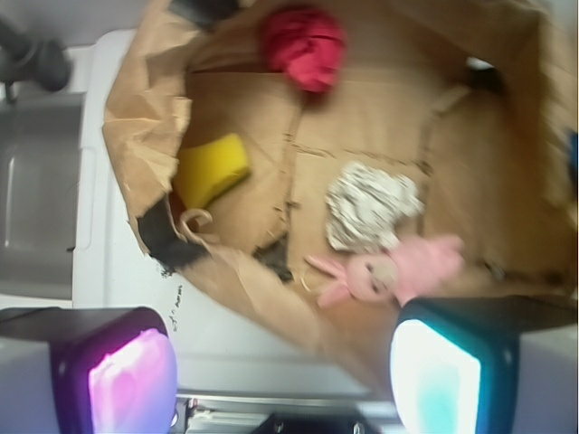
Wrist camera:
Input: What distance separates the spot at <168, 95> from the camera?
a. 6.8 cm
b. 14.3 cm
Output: b. 14.3 cm
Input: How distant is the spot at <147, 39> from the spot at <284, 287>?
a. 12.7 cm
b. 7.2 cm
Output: a. 12.7 cm
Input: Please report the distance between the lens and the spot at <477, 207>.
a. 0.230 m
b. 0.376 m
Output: a. 0.230 m
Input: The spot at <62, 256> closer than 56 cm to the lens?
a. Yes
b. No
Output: a. Yes
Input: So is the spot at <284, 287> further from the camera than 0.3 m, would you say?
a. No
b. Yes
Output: a. No
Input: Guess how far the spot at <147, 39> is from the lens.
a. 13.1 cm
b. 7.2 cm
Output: a. 13.1 cm
